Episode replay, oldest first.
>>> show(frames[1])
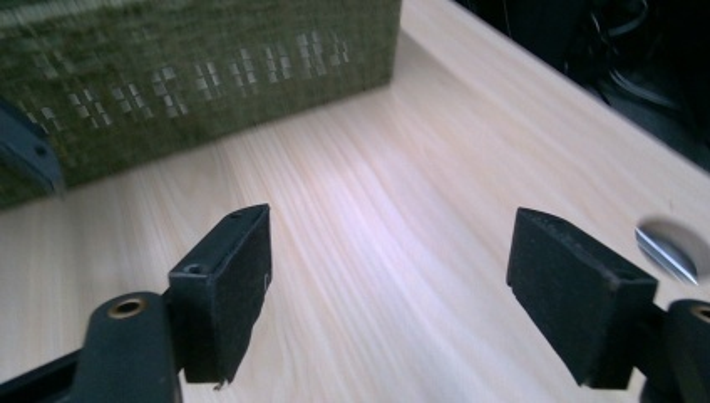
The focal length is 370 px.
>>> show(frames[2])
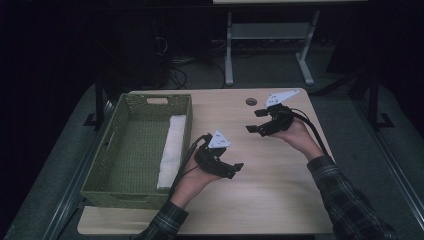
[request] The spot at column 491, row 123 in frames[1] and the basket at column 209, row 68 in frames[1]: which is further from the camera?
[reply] The spot at column 491, row 123 in frames[1].
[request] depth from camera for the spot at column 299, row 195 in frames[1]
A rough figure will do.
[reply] 0.27 m.
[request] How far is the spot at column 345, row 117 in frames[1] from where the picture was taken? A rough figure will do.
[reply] 0.32 m.
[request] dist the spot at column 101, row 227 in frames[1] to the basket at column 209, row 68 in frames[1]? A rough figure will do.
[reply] 0.14 m.
